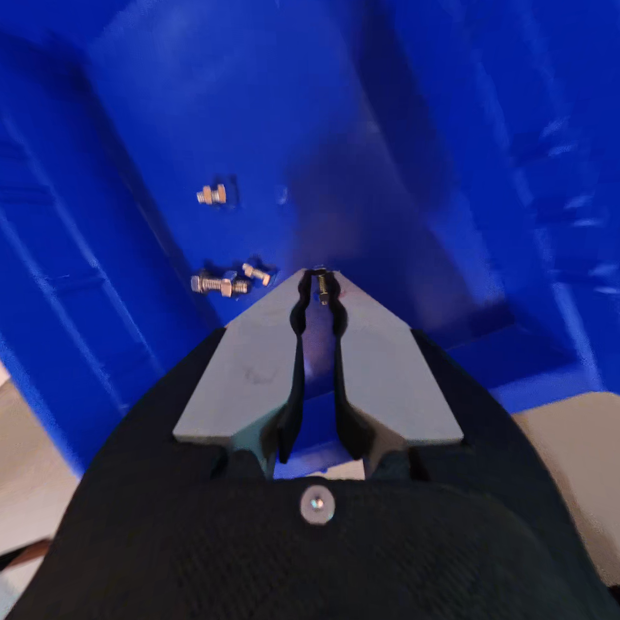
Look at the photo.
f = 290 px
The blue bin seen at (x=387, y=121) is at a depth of 15.5 cm.
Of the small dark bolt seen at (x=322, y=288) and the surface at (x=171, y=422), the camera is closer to the surface at (x=171, y=422).
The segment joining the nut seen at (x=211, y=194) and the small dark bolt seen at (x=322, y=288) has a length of 9.5 cm.
